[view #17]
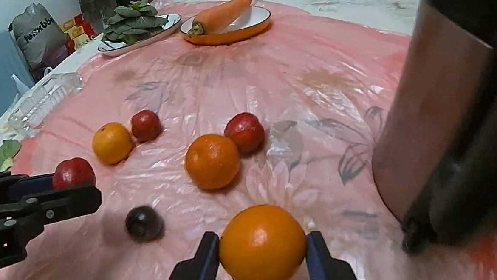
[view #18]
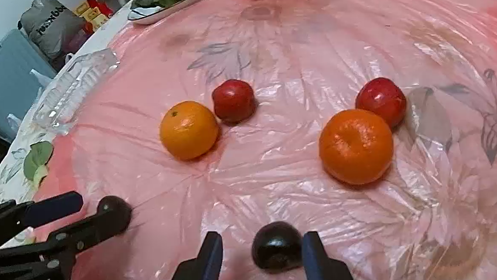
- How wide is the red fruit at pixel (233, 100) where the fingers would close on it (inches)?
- 1.3 inches.
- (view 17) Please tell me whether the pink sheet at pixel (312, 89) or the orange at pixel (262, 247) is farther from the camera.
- The pink sheet.
